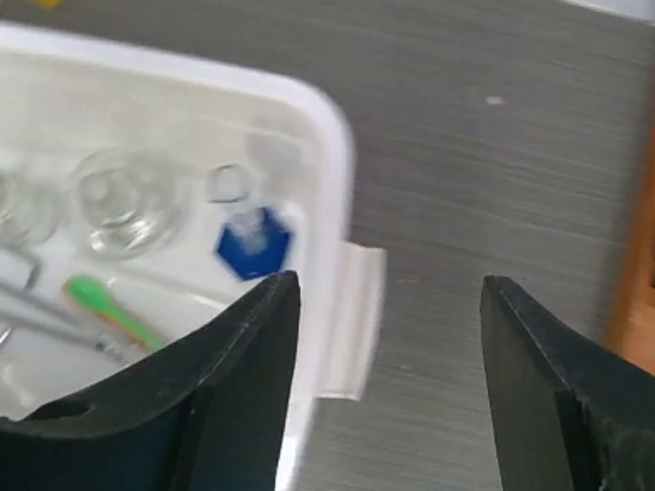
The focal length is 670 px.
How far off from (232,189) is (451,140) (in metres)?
0.238

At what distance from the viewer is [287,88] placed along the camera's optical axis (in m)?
0.344

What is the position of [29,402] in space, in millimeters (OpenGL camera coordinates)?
(-207, -109, -493)

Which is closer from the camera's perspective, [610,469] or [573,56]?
[610,469]

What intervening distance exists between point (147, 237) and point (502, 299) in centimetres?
39.2

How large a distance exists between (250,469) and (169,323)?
40.7cm

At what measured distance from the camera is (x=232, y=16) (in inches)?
21.39

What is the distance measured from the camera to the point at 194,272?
19.90 inches

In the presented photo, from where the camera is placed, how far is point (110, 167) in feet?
1.513

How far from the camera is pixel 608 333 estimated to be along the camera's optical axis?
493 mm

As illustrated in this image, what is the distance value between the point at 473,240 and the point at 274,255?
0.153 metres

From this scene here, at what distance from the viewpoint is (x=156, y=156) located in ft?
1.556

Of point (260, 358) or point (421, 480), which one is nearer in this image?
point (260, 358)

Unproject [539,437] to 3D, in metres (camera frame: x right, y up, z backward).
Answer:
(0.029, -0.026, -0.088)

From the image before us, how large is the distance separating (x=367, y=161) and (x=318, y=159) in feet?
0.596

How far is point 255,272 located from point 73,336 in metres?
0.137

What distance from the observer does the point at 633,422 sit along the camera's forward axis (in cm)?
6.3

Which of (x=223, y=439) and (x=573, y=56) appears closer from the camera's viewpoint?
(x=223, y=439)

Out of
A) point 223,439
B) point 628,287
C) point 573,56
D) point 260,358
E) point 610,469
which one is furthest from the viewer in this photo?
point 573,56

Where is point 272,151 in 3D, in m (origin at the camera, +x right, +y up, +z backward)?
(-0.034, 0.059, -0.417)

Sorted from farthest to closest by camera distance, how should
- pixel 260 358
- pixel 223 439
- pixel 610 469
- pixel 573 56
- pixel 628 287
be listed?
pixel 573 56, pixel 628 287, pixel 260 358, pixel 223 439, pixel 610 469

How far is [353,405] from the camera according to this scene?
0.490 m

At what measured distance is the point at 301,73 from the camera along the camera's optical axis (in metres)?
0.534
